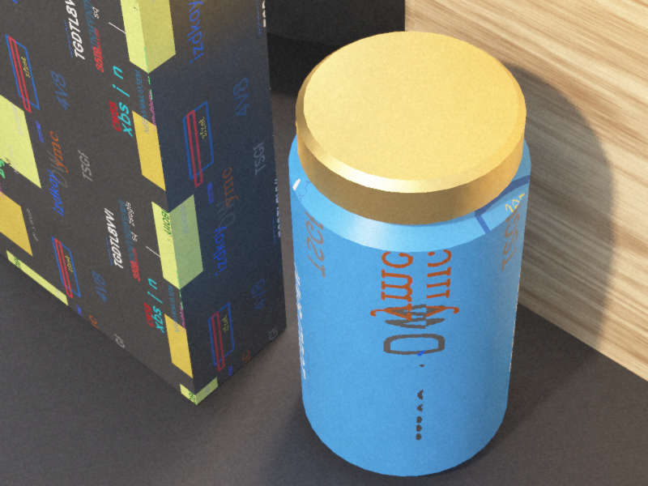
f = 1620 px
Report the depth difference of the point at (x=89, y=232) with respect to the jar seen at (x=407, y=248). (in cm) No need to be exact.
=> The distance from the camera to the point at (x=89, y=232) minus the distance to the jar seen at (x=407, y=248) comes out to 8cm.
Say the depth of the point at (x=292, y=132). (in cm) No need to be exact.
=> The point at (x=292, y=132) is at a depth of 55cm.
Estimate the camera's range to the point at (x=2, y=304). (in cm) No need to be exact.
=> The distance between the camera and the point at (x=2, y=304) comes out to 51cm.
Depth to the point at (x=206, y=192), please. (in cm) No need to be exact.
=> The z-distance from the camera to the point at (x=206, y=192) is 42cm.
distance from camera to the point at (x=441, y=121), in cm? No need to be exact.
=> Seen from the camera, the point at (x=441, y=121) lies at a depth of 38cm.
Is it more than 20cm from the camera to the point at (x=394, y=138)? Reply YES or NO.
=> YES
